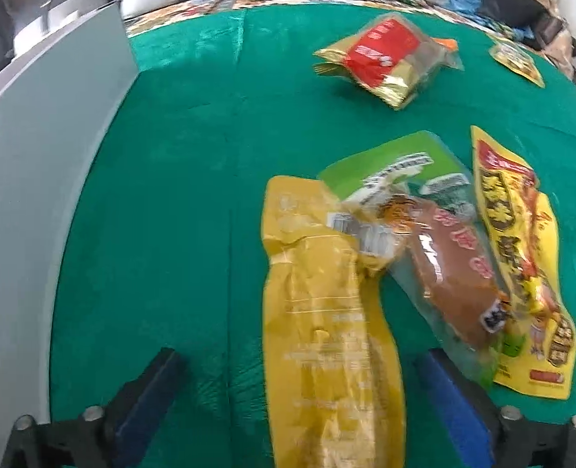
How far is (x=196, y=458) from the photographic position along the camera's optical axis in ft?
0.296

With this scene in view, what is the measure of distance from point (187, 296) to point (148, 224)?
0.174ft

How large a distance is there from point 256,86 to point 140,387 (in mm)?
229

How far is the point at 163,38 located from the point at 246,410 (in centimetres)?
47.5

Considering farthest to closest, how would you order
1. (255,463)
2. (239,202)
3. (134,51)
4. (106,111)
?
(134,51)
(106,111)
(239,202)
(255,463)

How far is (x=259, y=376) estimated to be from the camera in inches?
4.31

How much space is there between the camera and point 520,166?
0.485 feet

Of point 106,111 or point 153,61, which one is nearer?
point 106,111

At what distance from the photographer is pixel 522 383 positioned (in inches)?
3.61

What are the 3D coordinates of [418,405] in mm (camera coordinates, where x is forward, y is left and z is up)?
(98, -56, -72)

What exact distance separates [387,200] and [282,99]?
0.133 meters

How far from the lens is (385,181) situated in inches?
5.06

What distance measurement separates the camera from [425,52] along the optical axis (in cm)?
17.6

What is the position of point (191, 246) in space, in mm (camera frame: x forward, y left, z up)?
(143, 50, -6)

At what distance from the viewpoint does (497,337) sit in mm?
93

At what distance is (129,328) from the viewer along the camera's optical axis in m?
0.122

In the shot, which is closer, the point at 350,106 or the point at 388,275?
the point at 388,275

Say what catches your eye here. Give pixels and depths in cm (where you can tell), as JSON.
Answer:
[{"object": "brown snack", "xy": [452, 284]}, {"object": "grey box wall", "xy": [14, 209]}, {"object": "yellow-and-red pack", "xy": [522, 251]}, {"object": "green pack", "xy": [395, 166]}, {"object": "red-and-gold bag", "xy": [386, 58], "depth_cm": 17.1}, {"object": "long yellow snack pack", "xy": [329, 369]}]
